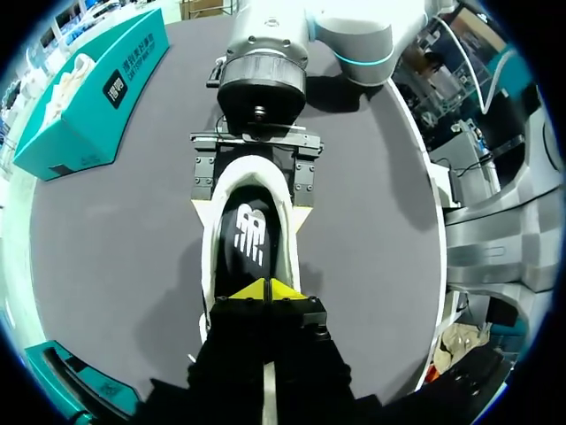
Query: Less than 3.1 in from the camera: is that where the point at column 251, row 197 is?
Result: No.
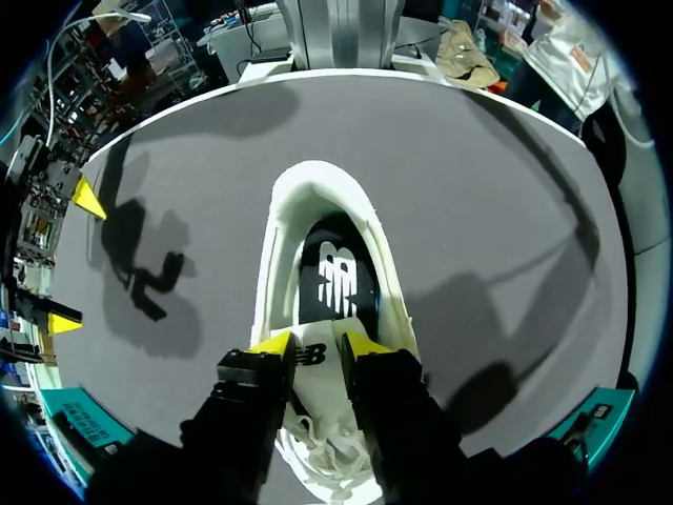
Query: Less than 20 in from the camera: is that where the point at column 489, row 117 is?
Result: Yes.
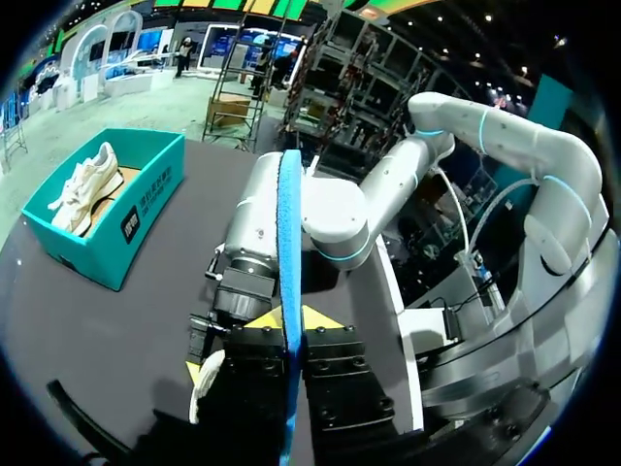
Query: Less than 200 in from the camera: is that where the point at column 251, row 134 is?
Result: Yes.
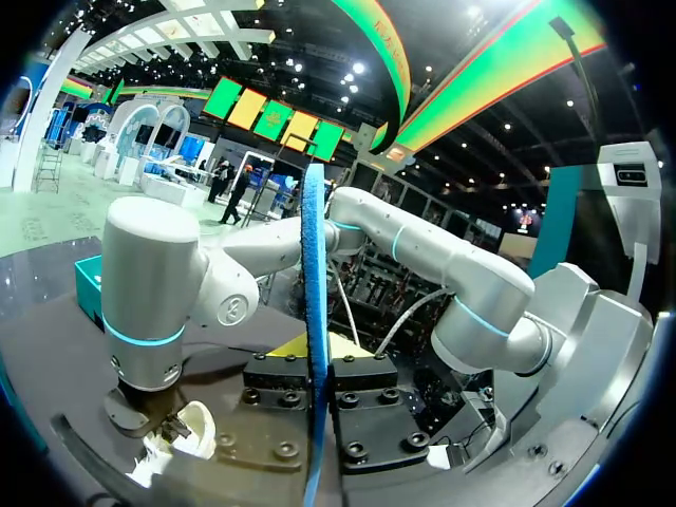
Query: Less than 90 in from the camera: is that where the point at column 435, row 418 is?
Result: Yes.
